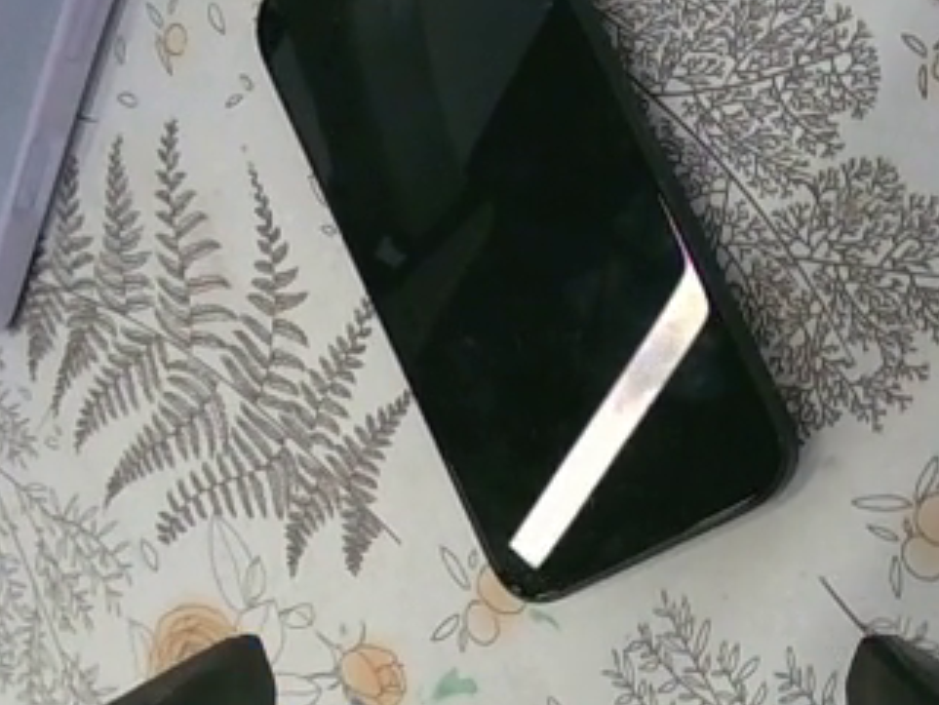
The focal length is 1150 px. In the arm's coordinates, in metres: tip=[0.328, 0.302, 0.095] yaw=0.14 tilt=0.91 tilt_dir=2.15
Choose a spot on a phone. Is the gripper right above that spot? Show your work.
Phone: pixel (525, 203)
Where the gripper would land: (764, 593)
Offset right in the picture ≈ -0.045 m
Offset up in the picture ≈ 0.076 m
Picture right, in the arm's axes = (cos(yaw), sin(yaw)) = (cos(0.14), sin(0.14)) = (0.990, 0.140)
Picture up, in the arm's axes = (-sin(yaw), cos(yaw)) = (-0.140, 0.990)
Move = offset right * picture right + offset up * picture up = -0.045 * (0.990, 0.140) + 0.076 * (-0.140, 0.990) = (-0.055, 0.069) m
Target = tip + move = (0.328, 0.302) + (-0.055, 0.069) = (0.273, 0.371) m
Length of the move = sqrt((-0.055)^2 + 0.069^2) = 0.088 m
Lined up (within 0.02 m)? 0.088 >= 0.02, so no
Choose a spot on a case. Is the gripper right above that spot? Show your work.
Case: pixel (13, 42)
Where the gripper would land: (764, 593)
Offset right in the picture ≈ -0.206 m
Offset up in the picture ≈ 0.137 m
Picture right, in the arm's axes = (cos(yaw), sin(yaw)) = (cos(0.14), sin(0.14)) = (0.990, 0.140)
Picture up, in the arm's axes = (-sin(yaw), cos(yaw)) = (-0.140, 0.990)
Move = offset right * picture right + offset up * picture up = -0.206 * (0.990, 0.140) + 0.137 * (-0.140, 0.990) = (-0.223, 0.107) m
Target = tip + move = (0.328, 0.302) + (-0.223, 0.107) = (0.105, 0.409) m
Length of the move = sqrt((-0.223)^2 + 0.107^2) = 0.247 m
Lined up (within 0.02 m)? 0.247 >= 0.02, so no
